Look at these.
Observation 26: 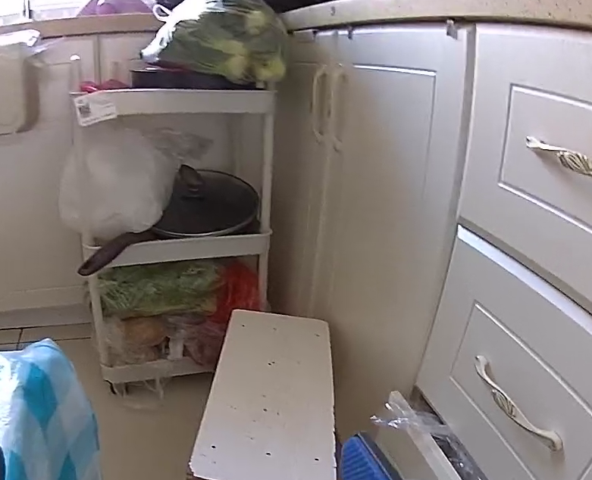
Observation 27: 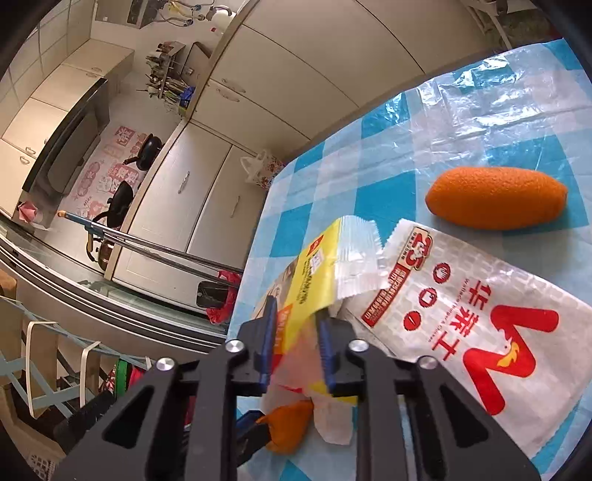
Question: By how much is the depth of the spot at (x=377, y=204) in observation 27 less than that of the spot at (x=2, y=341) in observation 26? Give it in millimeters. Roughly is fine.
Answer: 841

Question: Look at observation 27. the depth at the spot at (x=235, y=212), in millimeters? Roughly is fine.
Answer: 1302

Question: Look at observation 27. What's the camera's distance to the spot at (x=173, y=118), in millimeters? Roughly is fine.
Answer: 1510

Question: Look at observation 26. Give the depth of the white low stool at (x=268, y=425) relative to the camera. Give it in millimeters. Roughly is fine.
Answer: 539

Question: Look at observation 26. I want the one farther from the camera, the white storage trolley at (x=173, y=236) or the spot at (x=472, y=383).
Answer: white storage trolley at (x=173, y=236)

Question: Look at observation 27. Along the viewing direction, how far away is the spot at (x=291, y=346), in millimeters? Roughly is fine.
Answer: 103

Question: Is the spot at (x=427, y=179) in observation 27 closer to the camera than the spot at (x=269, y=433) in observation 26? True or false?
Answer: True

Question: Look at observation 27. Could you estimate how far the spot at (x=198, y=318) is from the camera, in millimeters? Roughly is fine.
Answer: 982

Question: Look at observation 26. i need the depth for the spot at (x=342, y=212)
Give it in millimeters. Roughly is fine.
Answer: 766

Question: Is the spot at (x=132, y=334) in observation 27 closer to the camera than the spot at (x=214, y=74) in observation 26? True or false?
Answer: True

